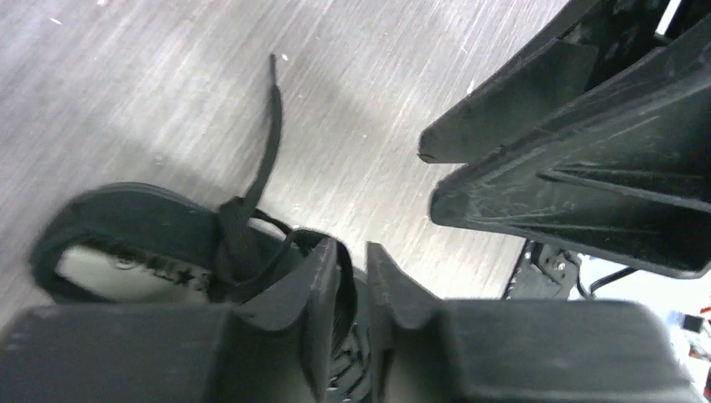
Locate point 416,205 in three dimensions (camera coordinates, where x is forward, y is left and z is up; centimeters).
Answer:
(28.6, -4.8, -0.2)

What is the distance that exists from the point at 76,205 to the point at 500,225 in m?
0.155

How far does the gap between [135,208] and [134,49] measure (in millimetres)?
86

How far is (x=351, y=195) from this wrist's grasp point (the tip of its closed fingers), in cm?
10.6

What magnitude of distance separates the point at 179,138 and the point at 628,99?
0.190m

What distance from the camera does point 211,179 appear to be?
0.201 metres

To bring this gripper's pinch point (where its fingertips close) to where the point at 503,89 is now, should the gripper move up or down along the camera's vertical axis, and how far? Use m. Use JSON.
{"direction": "up", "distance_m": 0.060}

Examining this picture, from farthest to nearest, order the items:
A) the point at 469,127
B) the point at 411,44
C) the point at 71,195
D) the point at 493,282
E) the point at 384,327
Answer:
1. the point at 493,282
2. the point at 411,44
3. the point at 71,195
4. the point at 469,127
5. the point at 384,327

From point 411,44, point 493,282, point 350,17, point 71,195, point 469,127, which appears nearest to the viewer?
point 469,127

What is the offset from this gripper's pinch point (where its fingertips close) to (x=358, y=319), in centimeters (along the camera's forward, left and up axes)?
(6.5, -0.5, -5.1)

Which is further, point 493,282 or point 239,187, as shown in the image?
point 493,282

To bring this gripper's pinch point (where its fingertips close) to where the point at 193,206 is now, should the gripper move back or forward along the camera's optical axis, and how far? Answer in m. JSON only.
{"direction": "forward", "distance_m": 0.024}

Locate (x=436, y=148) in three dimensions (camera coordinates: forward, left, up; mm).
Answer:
(151, -34, 23)

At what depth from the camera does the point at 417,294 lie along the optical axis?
8.8 centimetres

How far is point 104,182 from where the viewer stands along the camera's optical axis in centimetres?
17.5

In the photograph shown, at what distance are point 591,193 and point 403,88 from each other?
18.4 centimetres

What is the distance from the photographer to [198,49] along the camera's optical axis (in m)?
0.192

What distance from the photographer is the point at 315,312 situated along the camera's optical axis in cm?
9.1

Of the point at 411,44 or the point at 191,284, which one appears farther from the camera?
the point at 411,44

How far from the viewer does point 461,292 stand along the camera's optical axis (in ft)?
1.059

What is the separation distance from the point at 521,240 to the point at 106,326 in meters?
0.385

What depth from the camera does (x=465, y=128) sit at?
14.5cm

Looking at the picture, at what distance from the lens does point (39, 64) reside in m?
0.158

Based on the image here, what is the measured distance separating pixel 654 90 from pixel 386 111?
189mm

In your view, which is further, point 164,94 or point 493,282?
point 493,282

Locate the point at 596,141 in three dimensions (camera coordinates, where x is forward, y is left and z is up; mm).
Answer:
(97, -65, 17)

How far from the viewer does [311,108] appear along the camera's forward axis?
9.08 inches
